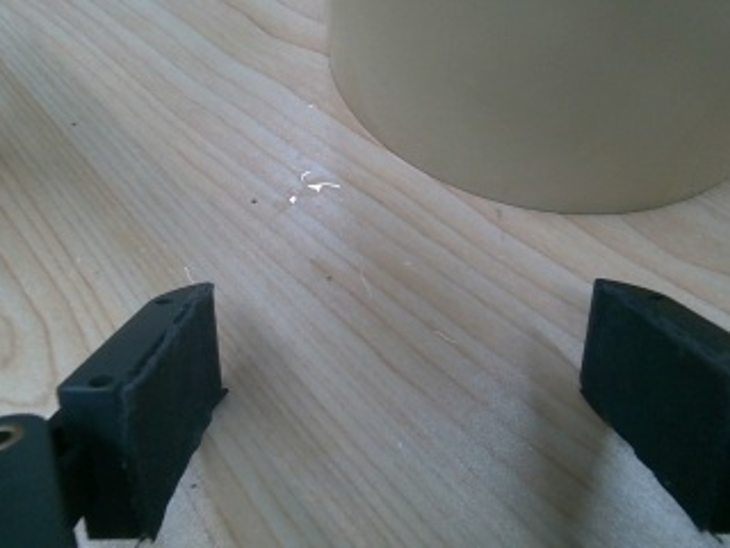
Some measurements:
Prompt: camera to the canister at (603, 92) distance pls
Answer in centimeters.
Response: Around 9.3 centimeters.

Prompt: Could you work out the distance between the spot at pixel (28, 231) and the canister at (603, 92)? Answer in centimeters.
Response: It comes to 13.3 centimeters.

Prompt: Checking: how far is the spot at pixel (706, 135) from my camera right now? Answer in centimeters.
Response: Looks like 10.4 centimeters.

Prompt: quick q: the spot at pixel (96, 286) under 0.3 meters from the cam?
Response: Yep

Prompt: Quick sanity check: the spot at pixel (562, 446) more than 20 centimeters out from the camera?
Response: Nope

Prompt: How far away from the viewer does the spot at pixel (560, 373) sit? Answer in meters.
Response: 0.105 meters.

